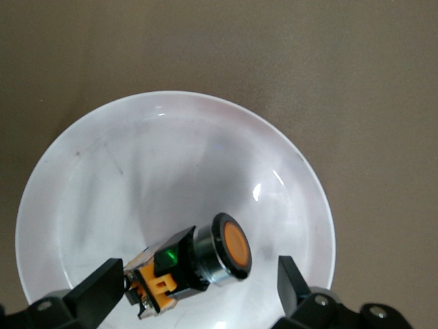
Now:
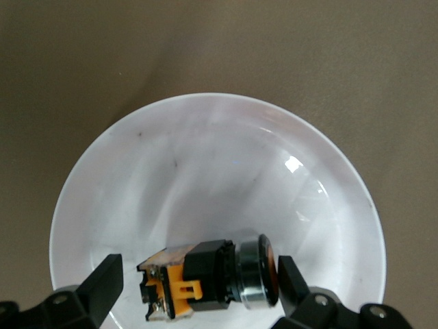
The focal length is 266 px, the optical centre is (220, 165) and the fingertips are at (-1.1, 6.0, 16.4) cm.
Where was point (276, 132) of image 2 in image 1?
[203, 117]
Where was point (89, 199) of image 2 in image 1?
[49, 228]
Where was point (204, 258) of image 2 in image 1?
[169, 251]
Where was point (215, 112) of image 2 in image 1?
[142, 112]
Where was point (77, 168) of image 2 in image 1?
[25, 200]
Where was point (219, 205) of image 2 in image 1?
[175, 197]
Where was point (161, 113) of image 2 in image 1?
[89, 127]
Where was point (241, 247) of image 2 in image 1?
[198, 232]
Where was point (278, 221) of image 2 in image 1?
[232, 199]
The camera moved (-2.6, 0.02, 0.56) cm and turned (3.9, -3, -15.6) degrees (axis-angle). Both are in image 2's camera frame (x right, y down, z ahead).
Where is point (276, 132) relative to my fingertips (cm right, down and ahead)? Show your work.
Same point in image 1: (203, 117)
Lens distortion: small
Corrected for the turn = (203, 117) rotated by (-3.9, 3, 15.6) degrees = (228, 134)
Parallax in x = 228 - 276 = -48 px
Pixels from centre = 228 - 220 = 8 px
Depth = (focal length × move right - pixels from centre × move ahead) / parallax = (266 × (-2.6) - 8 × 0.56) / (-48) = (-691.6 - 4.48) / (-48) = -696.08 / (-48) = 14.5 cm
Right of the camera = (x - centre x) × depth / focal length = (276 - 220) × 14.5 / 266 = 3.1 cm
Down from the camera = (y - centre y) × depth / focal length = (132 - 165) × 14.5 / 266 = -1.8 cm
From the fingertips = (right, down, depth) - fingertips = (3.1, -1.8, 14.5) - (-1.1, 6.0, 16.4) = (4.2, -7.8, -1.9) cm
Between the fingers? no
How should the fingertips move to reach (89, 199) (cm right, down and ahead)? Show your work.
Same point in image 1: (49, 228)
Lens distortion: small
Corrected for the turn = (49, 228) rotated by (-3.9, 3, 15.6) degrees = (53, 199)
Parallax in x = 53 - 89 = -36 px
Pixels from centre = 53 - 220 = -167 px
Depth = (focal length × move right - pixels from centre × move ahead) / parallax = (266 × (-2.6) - (-167) × 0.56) / (-36) = (-691.6 - (-93.52)) / (-36) = -598.08 / (-36) = 16.6 cm
Right of the camera = (x - centre x) × depth / focal length = (89 - 220) × 16.6 / 266 = -8.2 cm
Down from the camera = (y - centre y) × depth / focal length = (199 - 165) × 16.6 / 266 = 2.1 cm
From the fingertips = (right, down, depth) - fingertips = (-8.2, 2.1, 16.6) - (-1.1, 6.0, 16.4) = (-7.1, -3.9, 0.2) cm
Between the fingers? no
